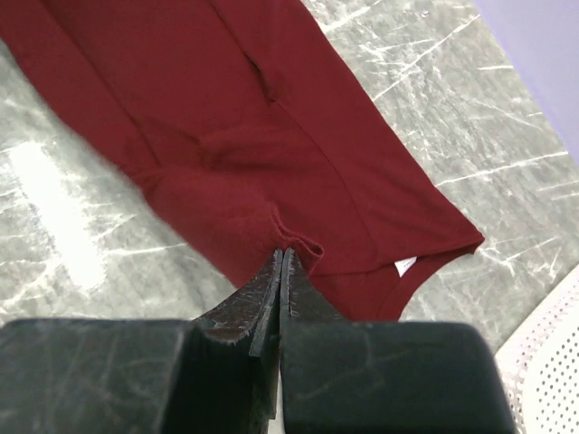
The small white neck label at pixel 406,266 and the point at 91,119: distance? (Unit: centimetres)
about 37.5 cm

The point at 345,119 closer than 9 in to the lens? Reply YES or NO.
NO

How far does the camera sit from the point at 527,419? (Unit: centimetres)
about 40.8 cm

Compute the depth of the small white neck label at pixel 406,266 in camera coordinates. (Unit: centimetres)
about 40.7 cm

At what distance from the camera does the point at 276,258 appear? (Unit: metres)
about 0.135 m

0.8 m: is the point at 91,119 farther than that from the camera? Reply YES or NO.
NO

